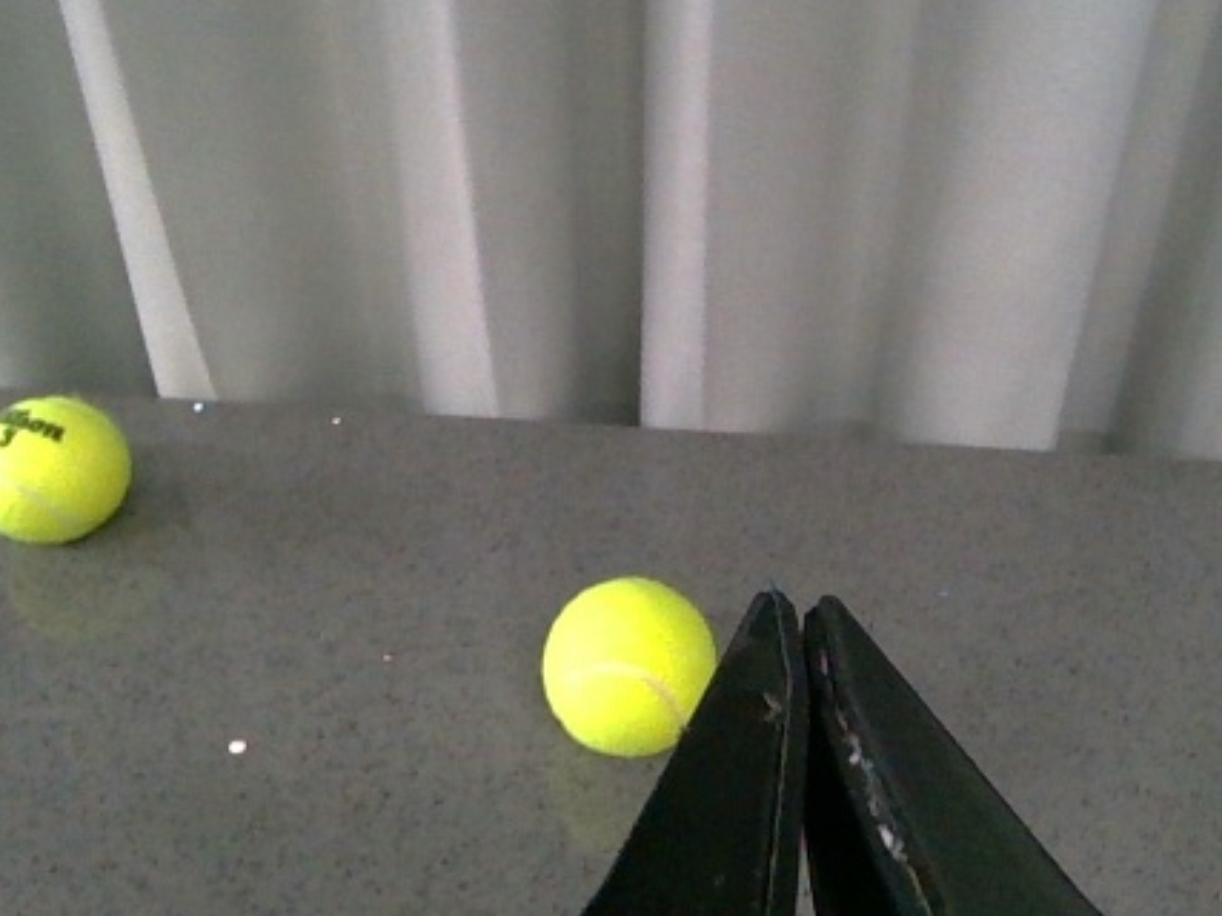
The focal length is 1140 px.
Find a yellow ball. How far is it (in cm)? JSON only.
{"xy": [631, 651], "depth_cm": 42.1}
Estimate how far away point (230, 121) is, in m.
0.575
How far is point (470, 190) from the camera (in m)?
0.563
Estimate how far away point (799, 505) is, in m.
0.595
